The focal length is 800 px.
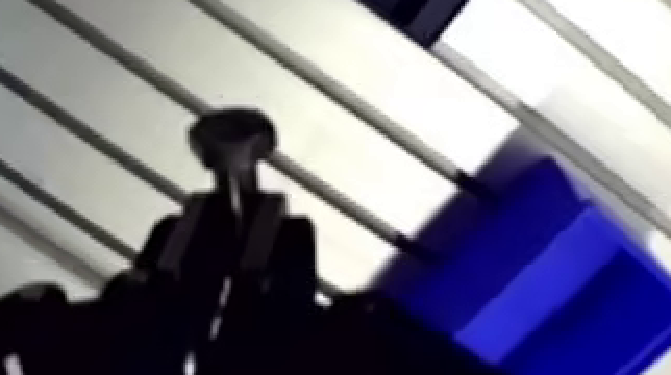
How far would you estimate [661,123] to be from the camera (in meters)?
0.423

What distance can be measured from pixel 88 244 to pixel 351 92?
0.182 metres

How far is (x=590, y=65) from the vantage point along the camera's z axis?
0.410 m

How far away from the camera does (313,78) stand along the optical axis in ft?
1.382

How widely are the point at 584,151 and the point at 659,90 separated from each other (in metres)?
0.055

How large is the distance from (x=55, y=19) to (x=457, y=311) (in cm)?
26.0

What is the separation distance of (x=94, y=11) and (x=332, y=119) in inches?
5.47

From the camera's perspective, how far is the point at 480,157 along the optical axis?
43.1 centimetres

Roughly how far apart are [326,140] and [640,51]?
0.178 metres

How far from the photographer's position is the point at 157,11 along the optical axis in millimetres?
400

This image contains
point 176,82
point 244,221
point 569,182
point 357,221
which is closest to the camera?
point 244,221

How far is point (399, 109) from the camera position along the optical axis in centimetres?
42.0

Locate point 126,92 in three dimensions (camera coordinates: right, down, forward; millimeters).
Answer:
(-113, -50, 418)

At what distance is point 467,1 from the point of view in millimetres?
368

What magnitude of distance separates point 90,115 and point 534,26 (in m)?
0.243

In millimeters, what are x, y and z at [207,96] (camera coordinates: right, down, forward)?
(-68, -48, 418)

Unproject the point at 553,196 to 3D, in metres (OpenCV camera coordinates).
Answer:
(0.110, 0.005, 0.396)

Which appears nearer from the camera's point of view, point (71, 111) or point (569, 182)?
point (569, 182)

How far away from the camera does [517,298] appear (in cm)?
46.7

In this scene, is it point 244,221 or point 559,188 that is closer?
point 244,221

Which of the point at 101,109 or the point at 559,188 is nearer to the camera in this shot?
the point at 559,188

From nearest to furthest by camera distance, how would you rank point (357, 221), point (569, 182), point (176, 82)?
point (569, 182)
point (176, 82)
point (357, 221)

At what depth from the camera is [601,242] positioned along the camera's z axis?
45.1 cm
